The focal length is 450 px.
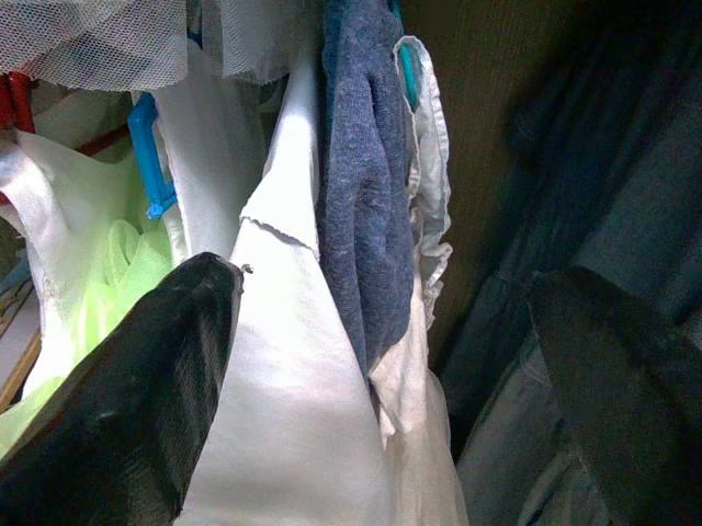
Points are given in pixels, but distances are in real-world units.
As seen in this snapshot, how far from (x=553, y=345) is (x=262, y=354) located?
0.078m

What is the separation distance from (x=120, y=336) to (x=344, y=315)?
0.286ft

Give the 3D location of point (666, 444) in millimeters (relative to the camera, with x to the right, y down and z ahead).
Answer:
(43, 25, 59)

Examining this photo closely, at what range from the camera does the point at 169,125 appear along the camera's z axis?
0.617ft

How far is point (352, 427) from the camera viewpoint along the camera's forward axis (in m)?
0.144

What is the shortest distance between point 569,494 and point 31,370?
0.357m

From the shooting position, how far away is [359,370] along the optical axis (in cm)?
14.1

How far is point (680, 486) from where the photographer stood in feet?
0.191

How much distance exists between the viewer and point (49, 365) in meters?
0.219

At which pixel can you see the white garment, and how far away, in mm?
(296, 362), 131 mm

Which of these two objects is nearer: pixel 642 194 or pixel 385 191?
pixel 385 191

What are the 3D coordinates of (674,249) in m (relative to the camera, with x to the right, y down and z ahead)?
(0.175, -0.004, 0.239)

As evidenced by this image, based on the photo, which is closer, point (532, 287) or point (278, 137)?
point (532, 287)

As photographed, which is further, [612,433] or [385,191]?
[385,191]

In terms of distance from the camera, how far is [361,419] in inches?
5.68

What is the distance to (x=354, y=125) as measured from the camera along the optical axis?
132mm

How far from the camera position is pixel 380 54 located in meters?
0.135

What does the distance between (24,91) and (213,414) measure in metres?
0.170

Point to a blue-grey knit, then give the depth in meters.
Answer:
(366, 198), 0.142 meters
